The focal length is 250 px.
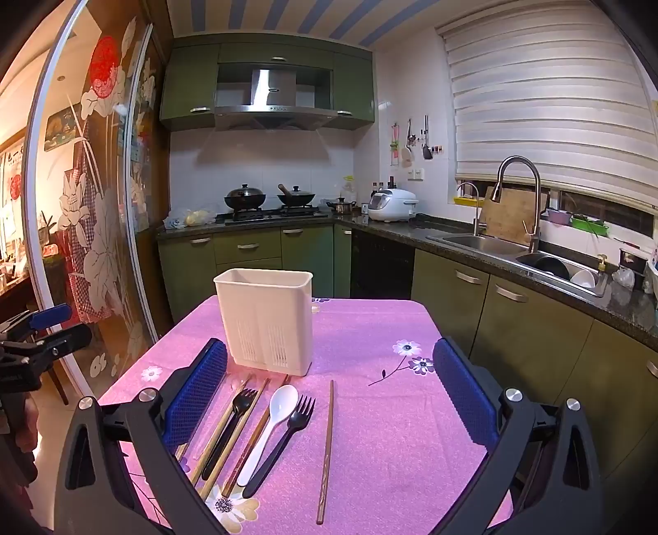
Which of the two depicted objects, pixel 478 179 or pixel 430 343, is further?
pixel 478 179

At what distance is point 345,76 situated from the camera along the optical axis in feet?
5.627

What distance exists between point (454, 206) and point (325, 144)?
140.2 cm

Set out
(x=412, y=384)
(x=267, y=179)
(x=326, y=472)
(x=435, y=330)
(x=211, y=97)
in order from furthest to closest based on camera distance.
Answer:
(x=267, y=179), (x=211, y=97), (x=435, y=330), (x=412, y=384), (x=326, y=472)

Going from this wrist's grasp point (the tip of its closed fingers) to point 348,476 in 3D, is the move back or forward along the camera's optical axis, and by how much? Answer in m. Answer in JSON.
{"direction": "forward", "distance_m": 0.083}

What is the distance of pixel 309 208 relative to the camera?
2066mm

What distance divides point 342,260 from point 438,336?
137.1cm

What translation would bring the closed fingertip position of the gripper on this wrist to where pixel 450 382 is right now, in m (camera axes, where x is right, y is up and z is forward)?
(0.049, -0.009, -0.043)

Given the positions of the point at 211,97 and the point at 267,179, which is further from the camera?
the point at 267,179

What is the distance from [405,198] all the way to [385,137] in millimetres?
801

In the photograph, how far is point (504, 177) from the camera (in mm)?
1115

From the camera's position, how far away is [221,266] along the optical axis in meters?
1.653

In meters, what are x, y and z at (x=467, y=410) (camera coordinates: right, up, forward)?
(0.051, -0.050, 0.071)

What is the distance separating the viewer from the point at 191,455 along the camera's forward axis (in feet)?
0.714

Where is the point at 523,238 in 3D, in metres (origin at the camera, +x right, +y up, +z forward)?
(0.985, 0.165, 0.975)

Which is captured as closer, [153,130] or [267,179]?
[153,130]

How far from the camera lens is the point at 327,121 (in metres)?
1.850

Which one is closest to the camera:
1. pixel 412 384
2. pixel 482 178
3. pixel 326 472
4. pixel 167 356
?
pixel 326 472

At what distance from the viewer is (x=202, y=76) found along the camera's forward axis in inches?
51.62

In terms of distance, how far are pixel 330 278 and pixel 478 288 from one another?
134.5 cm

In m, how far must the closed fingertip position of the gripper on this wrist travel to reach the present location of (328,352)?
0.341

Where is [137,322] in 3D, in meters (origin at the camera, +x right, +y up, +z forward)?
(-0.963, -0.260, 1.015)

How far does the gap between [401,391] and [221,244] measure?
1.554 m

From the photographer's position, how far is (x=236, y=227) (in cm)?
161.8

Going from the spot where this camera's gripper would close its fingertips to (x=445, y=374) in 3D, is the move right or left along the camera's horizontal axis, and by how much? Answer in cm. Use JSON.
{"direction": "right", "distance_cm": 4.9}

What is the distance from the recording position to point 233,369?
0.393 metres

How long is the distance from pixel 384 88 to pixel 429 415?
7.884 ft
